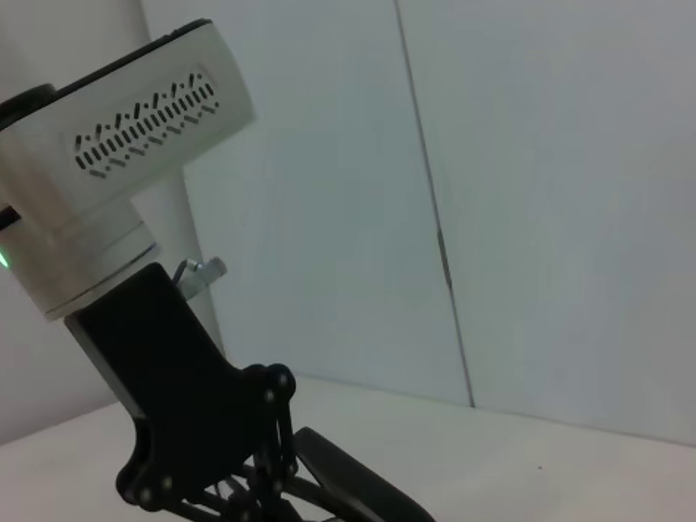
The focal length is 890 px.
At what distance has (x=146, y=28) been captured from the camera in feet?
3.508

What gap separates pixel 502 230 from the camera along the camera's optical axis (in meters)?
0.678

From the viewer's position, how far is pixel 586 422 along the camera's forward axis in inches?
26.25

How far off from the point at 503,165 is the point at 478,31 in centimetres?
9.8

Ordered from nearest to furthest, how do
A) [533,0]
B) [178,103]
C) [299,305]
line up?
[178,103] < [533,0] < [299,305]

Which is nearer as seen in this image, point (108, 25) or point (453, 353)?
point (453, 353)

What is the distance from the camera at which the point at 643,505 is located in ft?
1.788

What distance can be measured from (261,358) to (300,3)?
0.410 metres

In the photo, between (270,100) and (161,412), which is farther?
(270,100)

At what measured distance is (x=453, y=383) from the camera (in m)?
0.771

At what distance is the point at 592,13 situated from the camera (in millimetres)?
569

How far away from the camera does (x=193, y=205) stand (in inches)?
41.80

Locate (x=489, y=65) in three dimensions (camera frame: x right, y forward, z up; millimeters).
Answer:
(102, 645, 142)

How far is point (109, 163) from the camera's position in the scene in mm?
370

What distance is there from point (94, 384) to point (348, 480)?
2.072 ft

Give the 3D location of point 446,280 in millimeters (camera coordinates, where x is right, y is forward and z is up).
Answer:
(82, 743, -16)

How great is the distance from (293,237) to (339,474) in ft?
1.537

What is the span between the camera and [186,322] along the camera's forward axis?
1.317 feet

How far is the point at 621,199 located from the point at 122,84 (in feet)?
1.155

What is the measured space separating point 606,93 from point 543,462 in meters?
0.257

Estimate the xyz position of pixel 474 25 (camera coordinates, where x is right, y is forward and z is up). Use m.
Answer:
(0.092, 0.647, 0.171)

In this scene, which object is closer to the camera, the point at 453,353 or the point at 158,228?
the point at 453,353

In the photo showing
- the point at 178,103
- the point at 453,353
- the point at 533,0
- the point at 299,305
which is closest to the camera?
the point at 178,103
